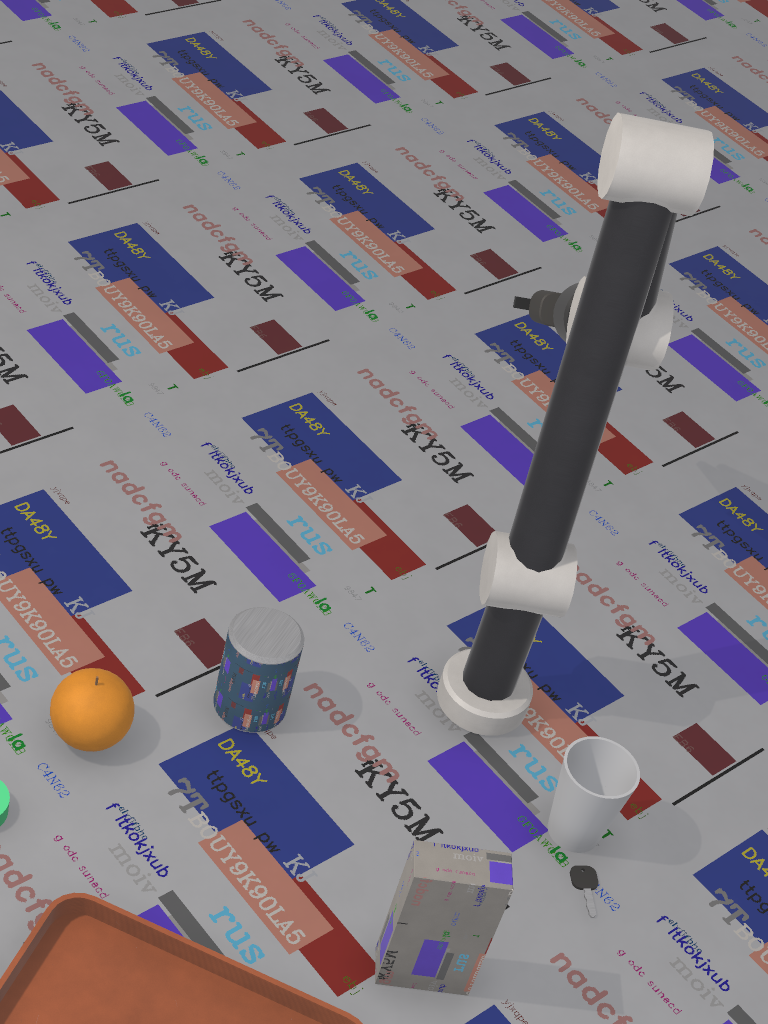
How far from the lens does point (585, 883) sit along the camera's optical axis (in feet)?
5.808

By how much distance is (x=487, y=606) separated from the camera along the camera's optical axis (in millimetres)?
1822

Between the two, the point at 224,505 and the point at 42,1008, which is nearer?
the point at 42,1008

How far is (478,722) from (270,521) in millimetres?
351

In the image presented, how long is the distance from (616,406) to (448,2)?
3.329 ft

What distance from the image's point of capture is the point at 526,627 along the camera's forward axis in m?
1.804

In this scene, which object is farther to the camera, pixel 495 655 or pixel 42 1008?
pixel 495 655

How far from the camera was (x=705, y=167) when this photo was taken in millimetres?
1525

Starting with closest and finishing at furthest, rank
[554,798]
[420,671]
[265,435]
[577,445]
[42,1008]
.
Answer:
1. [42,1008]
2. [577,445]
3. [554,798]
4. [420,671]
5. [265,435]

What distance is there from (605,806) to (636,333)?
446 millimetres

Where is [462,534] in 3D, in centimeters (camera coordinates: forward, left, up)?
(210.1, -8.9, -2.6)

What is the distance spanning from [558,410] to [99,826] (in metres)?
0.570

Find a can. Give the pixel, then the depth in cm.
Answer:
(258, 669), 175.8 cm

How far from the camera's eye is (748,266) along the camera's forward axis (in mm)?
2640

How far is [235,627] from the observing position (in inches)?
69.76

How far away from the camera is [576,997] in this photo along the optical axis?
1678mm

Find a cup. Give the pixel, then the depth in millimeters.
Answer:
(582,807), 1744 millimeters

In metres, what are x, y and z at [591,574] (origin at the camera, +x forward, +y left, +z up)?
(2.096, -0.236, -0.071)

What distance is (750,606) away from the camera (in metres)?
2.113
